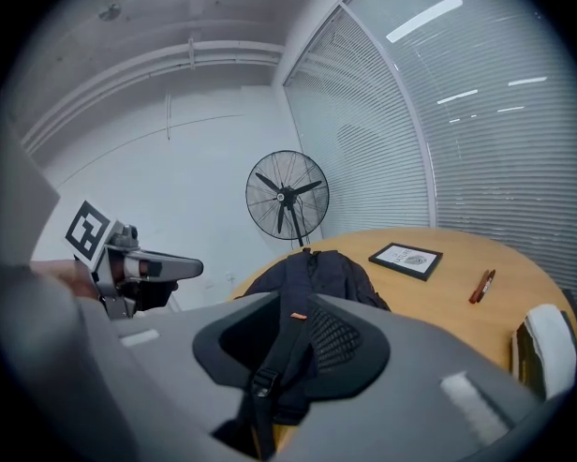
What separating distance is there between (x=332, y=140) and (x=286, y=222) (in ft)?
2.679

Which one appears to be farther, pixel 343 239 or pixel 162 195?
pixel 162 195

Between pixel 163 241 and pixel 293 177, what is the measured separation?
1.447 meters

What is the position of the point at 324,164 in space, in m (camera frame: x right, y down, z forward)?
(0.318, -0.591, 1.159)

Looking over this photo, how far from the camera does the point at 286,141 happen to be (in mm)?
1509

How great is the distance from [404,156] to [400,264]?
2.012ft

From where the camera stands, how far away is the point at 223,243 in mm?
1438

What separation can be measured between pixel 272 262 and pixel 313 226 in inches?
24.13

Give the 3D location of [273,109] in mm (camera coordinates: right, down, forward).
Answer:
(-203, -1503, 1413)

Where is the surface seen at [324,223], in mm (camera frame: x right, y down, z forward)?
(377, -77, 1445)

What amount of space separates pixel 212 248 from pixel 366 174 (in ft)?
5.101

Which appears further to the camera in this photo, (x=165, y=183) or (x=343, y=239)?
(x=165, y=183)

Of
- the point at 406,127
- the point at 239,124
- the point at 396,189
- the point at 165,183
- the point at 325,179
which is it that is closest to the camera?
the point at 406,127

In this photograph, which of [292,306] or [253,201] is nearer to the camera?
[292,306]

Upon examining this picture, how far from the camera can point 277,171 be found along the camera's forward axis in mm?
1149

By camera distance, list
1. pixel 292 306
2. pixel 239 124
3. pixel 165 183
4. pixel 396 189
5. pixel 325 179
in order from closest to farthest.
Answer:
pixel 292 306 < pixel 396 189 < pixel 325 179 < pixel 165 183 < pixel 239 124

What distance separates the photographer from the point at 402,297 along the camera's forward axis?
0.253m

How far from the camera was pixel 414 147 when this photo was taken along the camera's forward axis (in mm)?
499

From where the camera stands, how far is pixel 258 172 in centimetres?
118.5

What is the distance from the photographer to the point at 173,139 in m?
1.097

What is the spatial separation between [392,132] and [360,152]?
0.260m

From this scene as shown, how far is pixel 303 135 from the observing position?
4.159ft

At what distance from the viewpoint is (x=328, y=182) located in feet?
3.916
